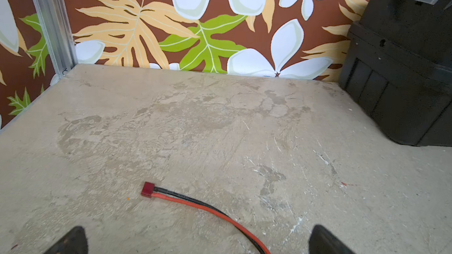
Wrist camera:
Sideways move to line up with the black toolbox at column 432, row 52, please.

11.1 in right

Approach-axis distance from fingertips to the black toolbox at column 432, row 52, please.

8.3 in

